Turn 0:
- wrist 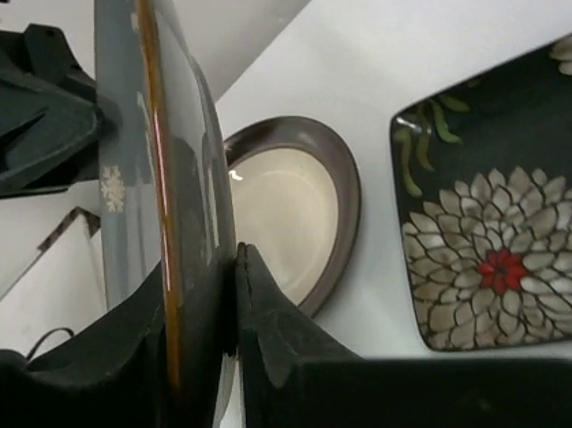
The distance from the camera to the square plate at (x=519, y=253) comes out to 34 centimetres.
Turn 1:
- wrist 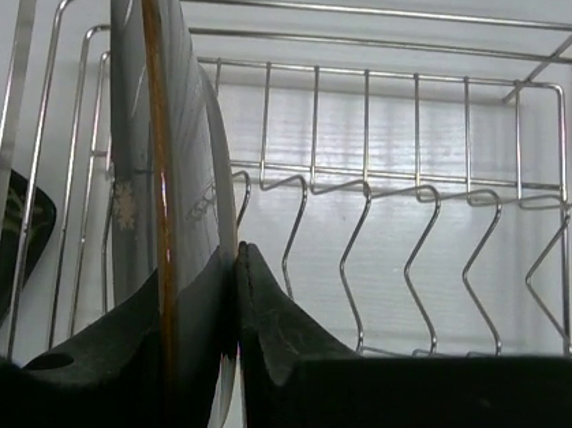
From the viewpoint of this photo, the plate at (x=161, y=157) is 11 centimetres away.
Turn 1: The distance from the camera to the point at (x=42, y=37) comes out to 33 centimetres.
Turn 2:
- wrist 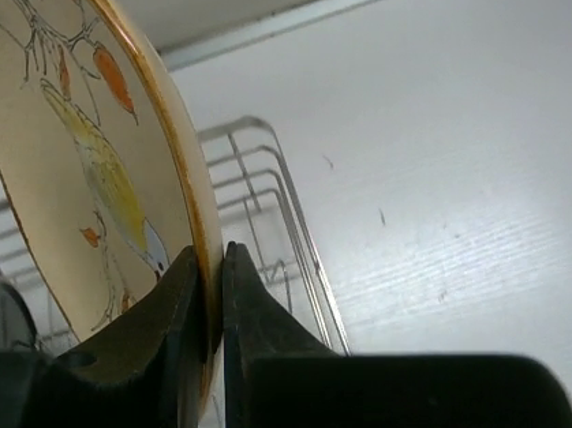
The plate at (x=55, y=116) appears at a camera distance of 20 centimetres.
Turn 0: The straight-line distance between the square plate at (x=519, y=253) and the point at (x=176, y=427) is 30 centimetres.
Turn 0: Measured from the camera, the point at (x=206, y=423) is 11 centimetres away.
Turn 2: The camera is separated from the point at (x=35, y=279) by 47 centimetres.
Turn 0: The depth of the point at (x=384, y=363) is 4 centimetres.
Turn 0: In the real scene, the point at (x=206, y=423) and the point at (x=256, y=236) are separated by 37 centimetres, point to point.
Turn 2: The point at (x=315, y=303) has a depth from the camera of 43 centimetres.
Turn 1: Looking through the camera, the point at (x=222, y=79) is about 34 centimetres away.
